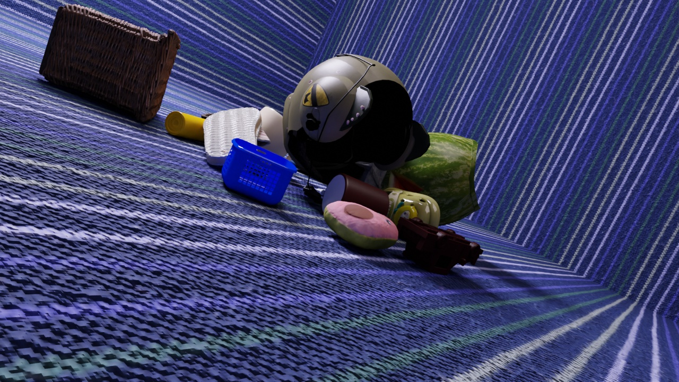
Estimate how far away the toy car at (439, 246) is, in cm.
75.0
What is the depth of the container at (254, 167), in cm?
67.7
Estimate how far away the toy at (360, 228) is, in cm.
66.3
